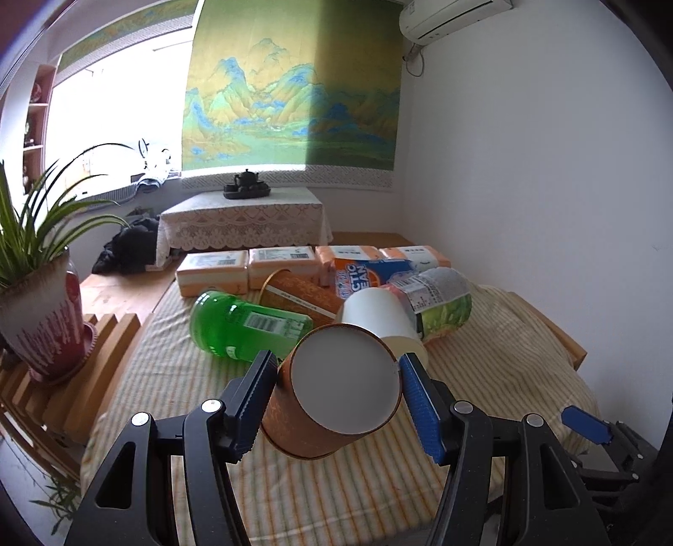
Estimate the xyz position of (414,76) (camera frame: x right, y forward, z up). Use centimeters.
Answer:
(53.9, 131.6, 147.5)

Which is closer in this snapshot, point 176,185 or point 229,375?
point 229,375

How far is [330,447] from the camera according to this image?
106mm

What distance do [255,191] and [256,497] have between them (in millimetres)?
1224

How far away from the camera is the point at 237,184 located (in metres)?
1.12

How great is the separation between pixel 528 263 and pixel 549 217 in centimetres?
20.9

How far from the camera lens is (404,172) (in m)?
1.72

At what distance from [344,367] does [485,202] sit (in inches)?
47.71

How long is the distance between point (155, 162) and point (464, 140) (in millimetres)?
2541

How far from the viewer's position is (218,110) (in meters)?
1.25

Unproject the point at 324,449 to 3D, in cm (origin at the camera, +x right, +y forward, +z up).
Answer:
(-0.7, 10.9, -8.1)

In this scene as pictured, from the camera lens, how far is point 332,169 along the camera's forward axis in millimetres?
1619

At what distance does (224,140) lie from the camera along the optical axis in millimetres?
1359

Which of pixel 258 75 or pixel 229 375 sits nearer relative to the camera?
pixel 229 375

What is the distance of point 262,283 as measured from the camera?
377mm

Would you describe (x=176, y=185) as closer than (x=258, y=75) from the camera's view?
No

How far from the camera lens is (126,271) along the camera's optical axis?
1039mm

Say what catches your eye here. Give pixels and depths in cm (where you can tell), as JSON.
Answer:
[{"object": "striped tablecloth", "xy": [484, 378], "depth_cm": 24.6}, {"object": "green bottle", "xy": [244, 324], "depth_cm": 22.2}, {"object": "orange-brown paper cup", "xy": [332, 399], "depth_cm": 9.6}, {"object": "white paper cup", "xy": [383, 319], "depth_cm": 21.8}, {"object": "potted plant", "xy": [38, 319]}, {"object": "labelled bottle", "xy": [442, 303], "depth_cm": 26.1}]
